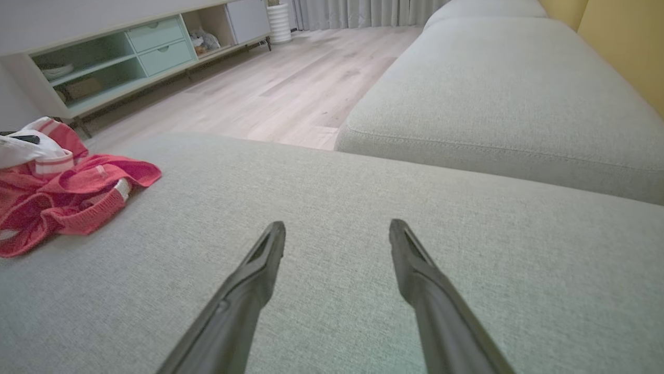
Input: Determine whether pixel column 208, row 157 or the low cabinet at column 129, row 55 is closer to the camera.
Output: Pixel column 208, row 157
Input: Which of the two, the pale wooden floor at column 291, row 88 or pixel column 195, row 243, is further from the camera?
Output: The pale wooden floor at column 291, row 88
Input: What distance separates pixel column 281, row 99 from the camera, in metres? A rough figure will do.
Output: 1.65 m
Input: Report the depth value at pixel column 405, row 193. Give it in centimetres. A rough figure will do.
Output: 27 cm
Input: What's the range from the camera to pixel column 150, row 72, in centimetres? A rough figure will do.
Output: 183 cm
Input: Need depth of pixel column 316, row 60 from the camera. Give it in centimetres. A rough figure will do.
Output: 230 cm
